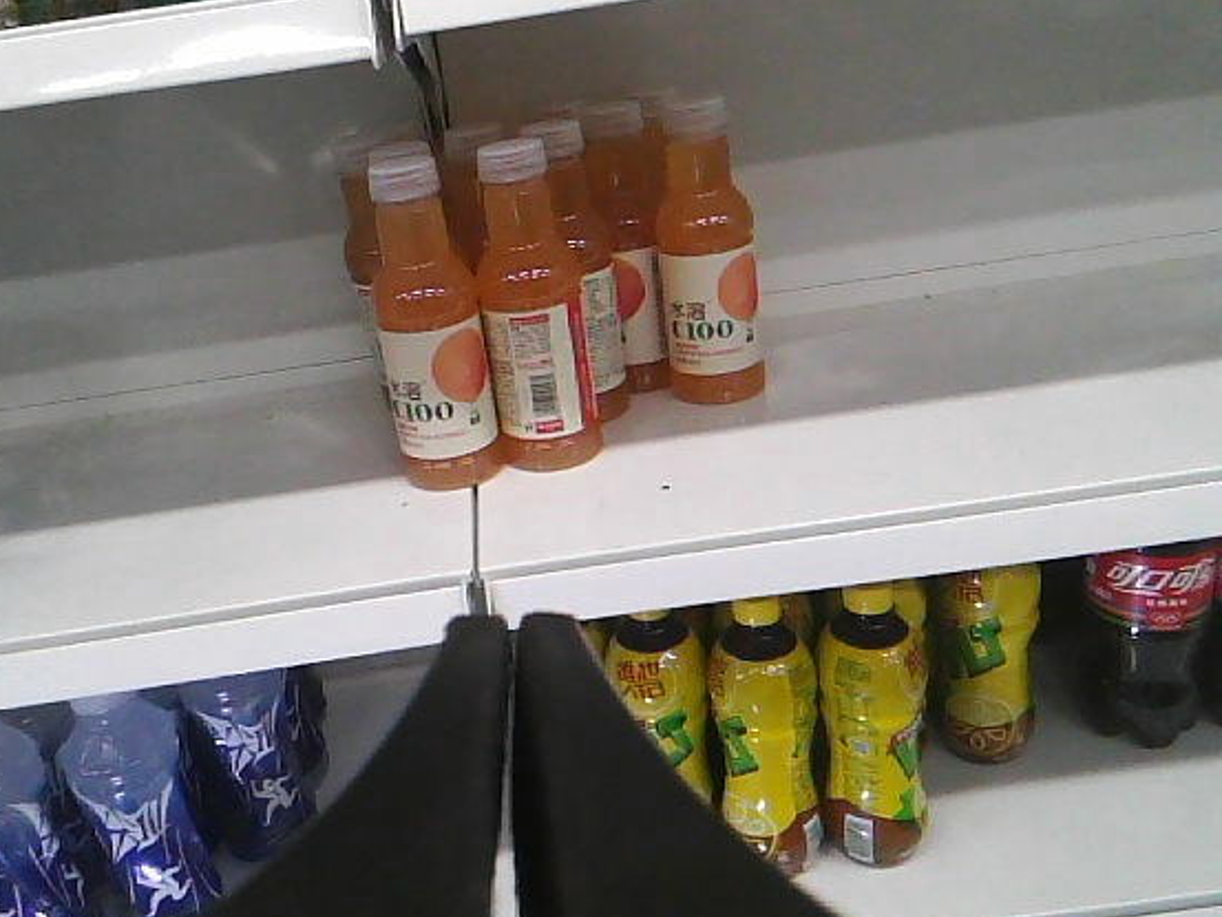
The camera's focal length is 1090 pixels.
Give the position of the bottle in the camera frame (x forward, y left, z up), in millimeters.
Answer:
(693, -123, 129)
